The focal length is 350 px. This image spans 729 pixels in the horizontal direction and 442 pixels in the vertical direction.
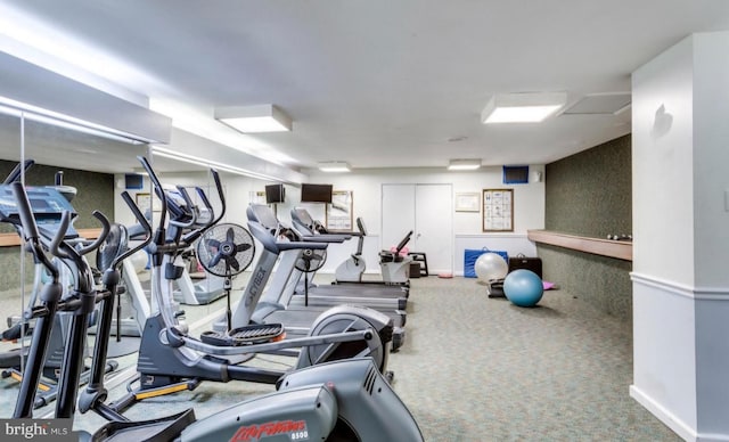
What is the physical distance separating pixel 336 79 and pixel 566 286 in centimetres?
534

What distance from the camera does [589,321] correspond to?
432 cm

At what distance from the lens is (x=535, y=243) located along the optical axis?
7.26 metres

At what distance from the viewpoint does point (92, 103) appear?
2.46 m

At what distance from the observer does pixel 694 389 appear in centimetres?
201

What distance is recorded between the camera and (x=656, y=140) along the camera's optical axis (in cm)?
225

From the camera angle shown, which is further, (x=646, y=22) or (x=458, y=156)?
(x=458, y=156)

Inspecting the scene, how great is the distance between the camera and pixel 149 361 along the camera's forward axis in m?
2.49

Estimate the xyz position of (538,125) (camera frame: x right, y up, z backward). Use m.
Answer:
(1.99, 1.09, -4.07)

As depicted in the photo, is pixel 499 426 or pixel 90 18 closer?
pixel 90 18

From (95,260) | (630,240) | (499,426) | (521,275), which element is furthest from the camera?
(521,275)

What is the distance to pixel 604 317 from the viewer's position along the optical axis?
4.52 meters

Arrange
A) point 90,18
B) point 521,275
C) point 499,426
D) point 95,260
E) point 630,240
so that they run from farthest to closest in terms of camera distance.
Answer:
1. point 521,275
2. point 630,240
3. point 95,260
4. point 499,426
5. point 90,18

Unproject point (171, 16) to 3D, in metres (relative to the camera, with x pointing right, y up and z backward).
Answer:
(-0.98, 1.03, -1.80)

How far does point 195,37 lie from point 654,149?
9.47 ft

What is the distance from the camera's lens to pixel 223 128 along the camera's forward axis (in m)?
4.20

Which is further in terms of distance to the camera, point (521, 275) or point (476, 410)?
point (521, 275)

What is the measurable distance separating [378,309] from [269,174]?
291cm

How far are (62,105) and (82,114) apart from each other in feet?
0.47

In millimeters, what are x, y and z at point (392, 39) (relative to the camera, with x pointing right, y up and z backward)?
(159, 1038, -2027)

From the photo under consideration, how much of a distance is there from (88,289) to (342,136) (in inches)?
133

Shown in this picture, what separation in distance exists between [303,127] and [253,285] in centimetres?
189

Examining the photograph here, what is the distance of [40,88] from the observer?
211 cm
